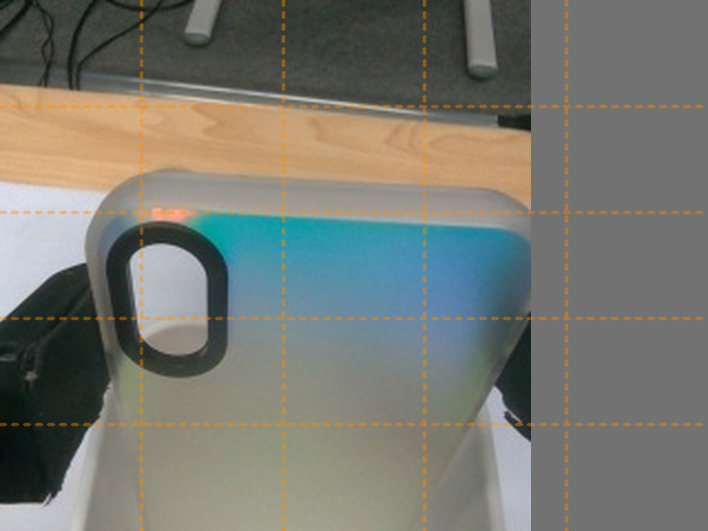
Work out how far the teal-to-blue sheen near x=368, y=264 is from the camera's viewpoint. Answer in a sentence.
The z-distance from the camera to the teal-to-blue sheen near x=368, y=264 is 69 millimeters.
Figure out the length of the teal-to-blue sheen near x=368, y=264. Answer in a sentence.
Based on the photo, the length of the teal-to-blue sheen near x=368, y=264 is estimated at 44 millimeters.
